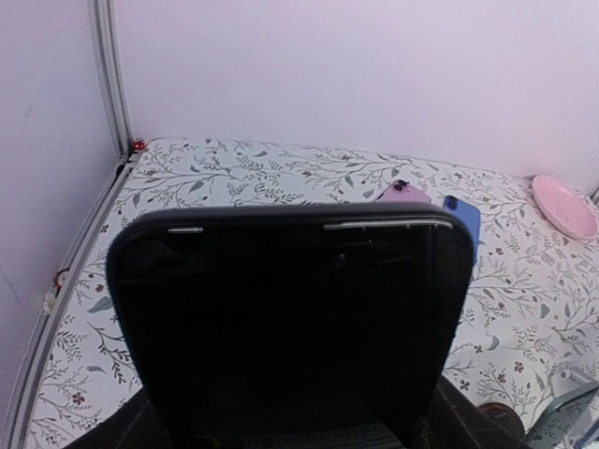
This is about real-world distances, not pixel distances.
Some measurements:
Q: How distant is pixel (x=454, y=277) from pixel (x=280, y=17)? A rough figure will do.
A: Roughly 0.49 m in a straight line.
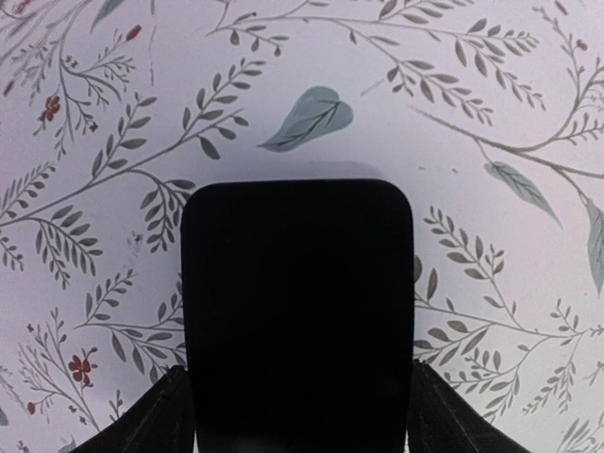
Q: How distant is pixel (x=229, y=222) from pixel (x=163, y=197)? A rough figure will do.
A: Roughly 0.03 m in a straight line.
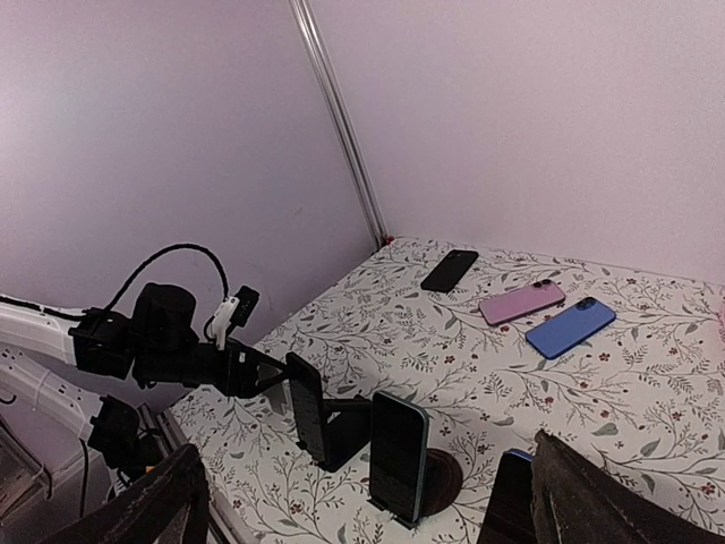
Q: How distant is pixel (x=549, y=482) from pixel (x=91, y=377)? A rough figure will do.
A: Roughly 0.82 m in a straight line.
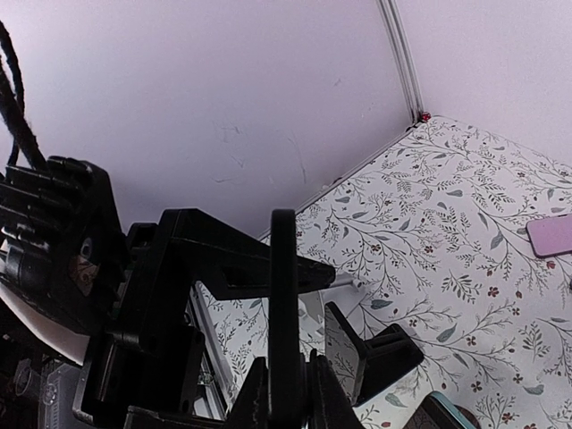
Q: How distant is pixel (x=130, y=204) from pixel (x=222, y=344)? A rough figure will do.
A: Roughly 0.32 m in a straight line.
